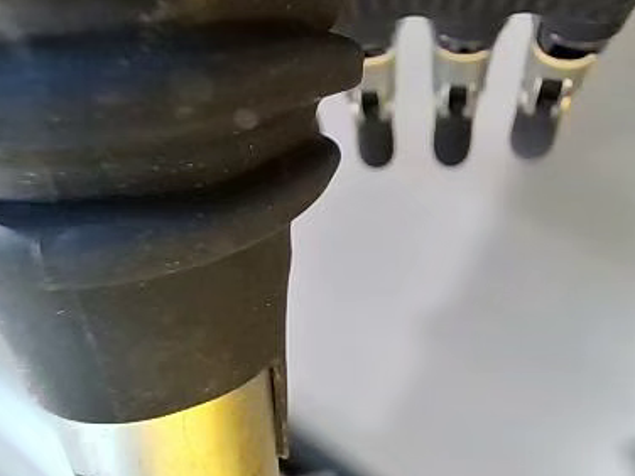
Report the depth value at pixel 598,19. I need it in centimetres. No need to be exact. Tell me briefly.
Approximately 10 cm.
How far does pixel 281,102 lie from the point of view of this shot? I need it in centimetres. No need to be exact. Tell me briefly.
Its depth is about 7 cm.
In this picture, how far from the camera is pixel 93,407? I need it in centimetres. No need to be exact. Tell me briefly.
Close to 9 cm.
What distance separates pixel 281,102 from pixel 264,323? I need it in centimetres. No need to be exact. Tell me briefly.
Straight line: 4 cm.
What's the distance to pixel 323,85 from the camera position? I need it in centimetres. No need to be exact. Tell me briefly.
Depth: 7 cm.
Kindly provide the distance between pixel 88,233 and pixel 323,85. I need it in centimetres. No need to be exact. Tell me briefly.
About 4 cm, straight-line.
